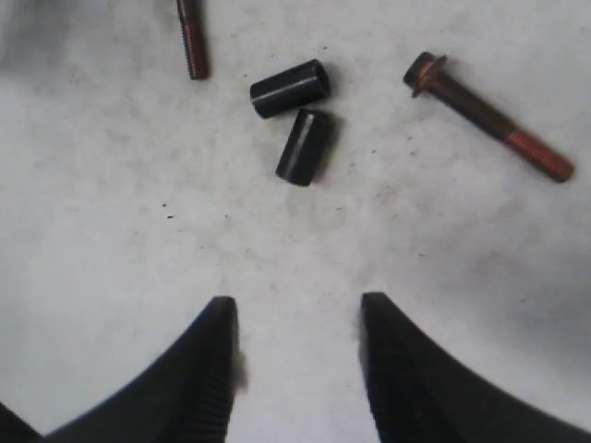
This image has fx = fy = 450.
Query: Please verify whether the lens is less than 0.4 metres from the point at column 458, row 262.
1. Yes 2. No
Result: 1. Yes
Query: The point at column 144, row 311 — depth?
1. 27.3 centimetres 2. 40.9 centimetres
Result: 1. 27.3 centimetres
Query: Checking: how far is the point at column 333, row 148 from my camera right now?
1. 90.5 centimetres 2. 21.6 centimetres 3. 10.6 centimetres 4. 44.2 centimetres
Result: 2. 21.6 centimetres
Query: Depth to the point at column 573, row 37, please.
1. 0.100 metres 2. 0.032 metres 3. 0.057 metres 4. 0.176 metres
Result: 4. 0.176 metres
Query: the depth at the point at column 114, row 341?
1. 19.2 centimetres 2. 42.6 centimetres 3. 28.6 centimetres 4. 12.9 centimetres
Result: 3. 28.6 centimetres
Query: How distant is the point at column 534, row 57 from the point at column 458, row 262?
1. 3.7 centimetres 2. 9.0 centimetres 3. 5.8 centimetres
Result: 2. 9.0 centimetres
